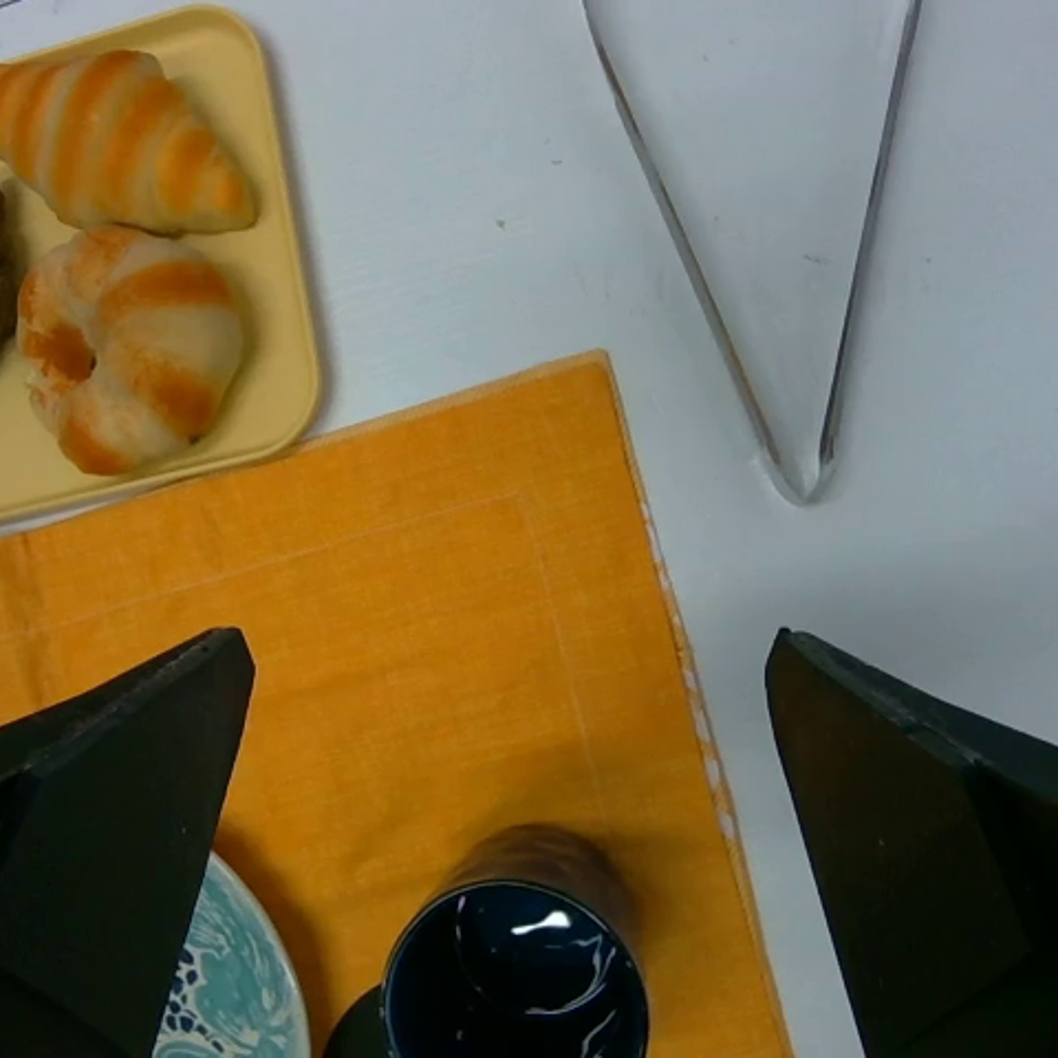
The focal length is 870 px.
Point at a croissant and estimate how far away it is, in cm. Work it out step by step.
Location: (100, 133)
Edges: (100, 56), (107, 221)
Size in the image = sqrt((107 - 100)**2 + (221 - 56)**2) = 165 px
True size ~ 7.0 cm
Depth = focal length * true size / size in the image = 870 * 7.0 / 165 = 36.9 cm
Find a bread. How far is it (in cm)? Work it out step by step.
Location: (128, 320)
Edges: (99, 228), (162, 457)
Size in the image = sqrt((162 - 99)**2 + (457 - 228)**2) = 238 px
True size ~ 10.4 cm
Depth = focal length * true size / size in the image = 870 * 10.4 / 238 = 38.0 cm
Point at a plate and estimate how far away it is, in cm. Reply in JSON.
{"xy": [236, 1001], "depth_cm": 36.6}
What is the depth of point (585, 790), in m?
0.36
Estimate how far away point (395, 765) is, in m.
0.37
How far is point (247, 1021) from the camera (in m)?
0.36
